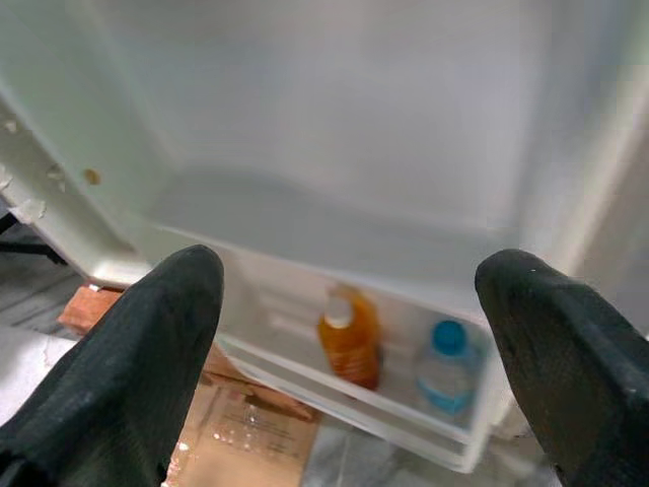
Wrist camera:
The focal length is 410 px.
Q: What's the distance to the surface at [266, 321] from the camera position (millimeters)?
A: 588 mm
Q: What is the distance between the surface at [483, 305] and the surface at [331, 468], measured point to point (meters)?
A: 0.756 m
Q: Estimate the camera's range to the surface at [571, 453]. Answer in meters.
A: 0.067 m
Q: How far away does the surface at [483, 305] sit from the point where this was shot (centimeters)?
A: 10.2 cm
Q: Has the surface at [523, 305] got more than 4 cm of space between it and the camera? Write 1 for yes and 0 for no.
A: 1
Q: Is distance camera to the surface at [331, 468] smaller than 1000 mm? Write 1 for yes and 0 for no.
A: 1
